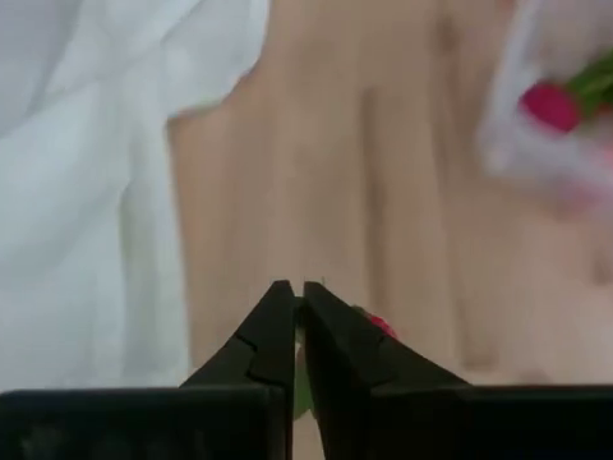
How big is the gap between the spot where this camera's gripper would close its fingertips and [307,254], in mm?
98

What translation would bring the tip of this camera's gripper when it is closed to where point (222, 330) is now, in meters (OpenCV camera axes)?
(-0.039, 0.028, 0.080)

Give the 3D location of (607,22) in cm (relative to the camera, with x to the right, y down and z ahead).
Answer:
(16.5, -11.5, 24.5)

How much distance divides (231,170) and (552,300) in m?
0.18

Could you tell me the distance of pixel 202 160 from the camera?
0.706ft

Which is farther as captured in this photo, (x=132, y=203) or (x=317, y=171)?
(x=317, y=171)

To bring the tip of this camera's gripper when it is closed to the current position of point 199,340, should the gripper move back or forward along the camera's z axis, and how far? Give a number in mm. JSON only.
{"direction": "forward", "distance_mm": 76}

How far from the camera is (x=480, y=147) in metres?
0.24

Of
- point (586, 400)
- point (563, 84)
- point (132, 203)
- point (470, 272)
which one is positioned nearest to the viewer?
point (586, 400)

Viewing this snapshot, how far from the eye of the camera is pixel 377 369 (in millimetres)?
65

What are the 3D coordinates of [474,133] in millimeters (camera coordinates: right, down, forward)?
(95, -55, 248)

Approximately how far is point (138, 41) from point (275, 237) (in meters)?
0.13

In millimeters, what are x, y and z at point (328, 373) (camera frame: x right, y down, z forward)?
(4, 28, 82)

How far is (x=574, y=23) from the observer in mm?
250

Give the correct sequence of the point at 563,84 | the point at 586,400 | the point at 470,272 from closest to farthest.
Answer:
the point at 586,400 → the point at 470,272 → the point at 563,84

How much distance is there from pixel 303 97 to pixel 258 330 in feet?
0.62

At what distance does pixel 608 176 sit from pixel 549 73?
114mm

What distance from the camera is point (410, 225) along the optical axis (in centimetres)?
22.3

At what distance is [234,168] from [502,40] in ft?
0.62

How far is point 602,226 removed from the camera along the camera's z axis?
0.24 m

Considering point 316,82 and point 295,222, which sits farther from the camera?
point 316,82

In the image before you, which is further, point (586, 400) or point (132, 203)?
point (132, 203)

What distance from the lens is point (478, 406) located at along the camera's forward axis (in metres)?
0.04

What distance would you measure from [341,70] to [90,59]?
140 millimetres

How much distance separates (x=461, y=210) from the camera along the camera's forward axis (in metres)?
0.23

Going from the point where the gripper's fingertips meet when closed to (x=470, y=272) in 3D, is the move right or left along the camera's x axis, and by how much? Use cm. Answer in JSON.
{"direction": "right", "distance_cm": 8.3}

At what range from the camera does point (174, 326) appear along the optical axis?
18.3cm
